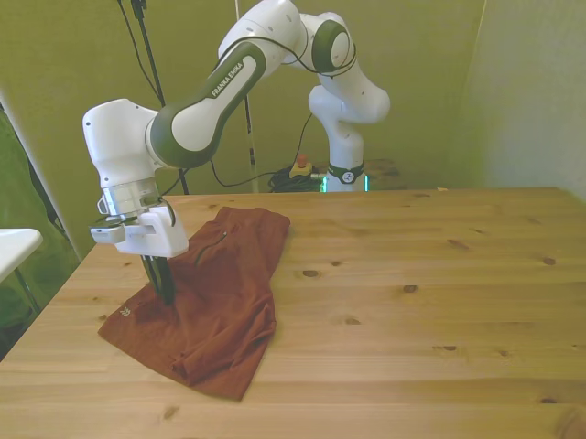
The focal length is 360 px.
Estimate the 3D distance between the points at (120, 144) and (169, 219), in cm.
13.9
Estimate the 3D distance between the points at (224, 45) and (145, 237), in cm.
35.8
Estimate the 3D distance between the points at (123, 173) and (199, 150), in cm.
13.1
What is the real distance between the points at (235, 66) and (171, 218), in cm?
26.6
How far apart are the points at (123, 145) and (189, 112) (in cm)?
12.1
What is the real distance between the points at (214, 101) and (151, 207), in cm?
19.3
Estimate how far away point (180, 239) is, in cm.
55.5
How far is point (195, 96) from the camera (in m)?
0.536
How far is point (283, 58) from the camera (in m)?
0.802
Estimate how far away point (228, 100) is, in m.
0.567
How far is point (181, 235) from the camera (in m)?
0.557
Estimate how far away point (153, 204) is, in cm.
56.1
